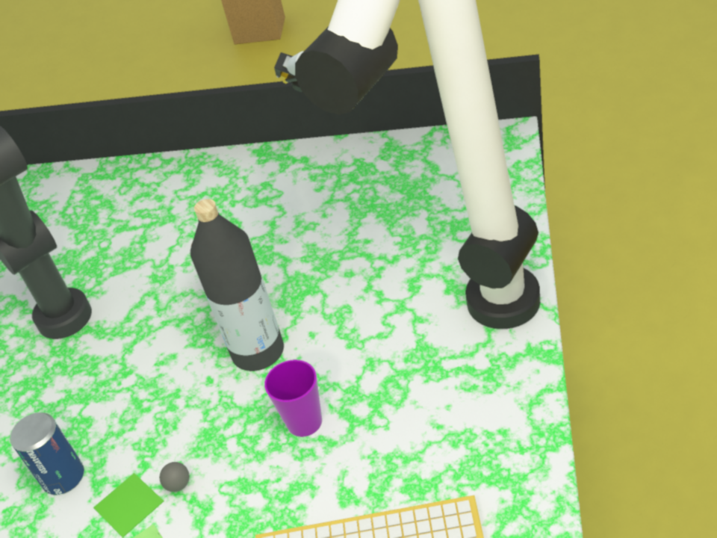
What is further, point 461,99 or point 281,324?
point 281,324

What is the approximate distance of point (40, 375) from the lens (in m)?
1.614

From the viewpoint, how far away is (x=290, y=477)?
1.391 metres

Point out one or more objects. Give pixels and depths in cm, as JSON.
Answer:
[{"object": "cup", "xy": [293, 386], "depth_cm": 144.1}, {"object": "ball", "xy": [174, 477], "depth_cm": 137.7}]

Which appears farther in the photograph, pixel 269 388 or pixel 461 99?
pixel 269 388

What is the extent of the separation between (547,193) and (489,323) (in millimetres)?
1417

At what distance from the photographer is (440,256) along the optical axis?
165.5 centimetres

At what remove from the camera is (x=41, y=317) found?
5.447 ft

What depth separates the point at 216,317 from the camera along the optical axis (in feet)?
4.854

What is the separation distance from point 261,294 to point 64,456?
36.6 cm

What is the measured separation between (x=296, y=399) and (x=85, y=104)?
89.8 cm

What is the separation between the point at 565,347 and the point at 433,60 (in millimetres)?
1349

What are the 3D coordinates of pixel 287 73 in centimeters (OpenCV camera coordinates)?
(-9.7, -27.0, 134.8)

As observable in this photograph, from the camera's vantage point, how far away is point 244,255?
1.395 metres

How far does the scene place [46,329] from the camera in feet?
5.406

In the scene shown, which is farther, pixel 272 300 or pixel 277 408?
pixel 272 300

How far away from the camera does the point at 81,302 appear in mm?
1670

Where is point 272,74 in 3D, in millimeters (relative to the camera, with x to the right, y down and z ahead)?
(-313, -707, 3546)
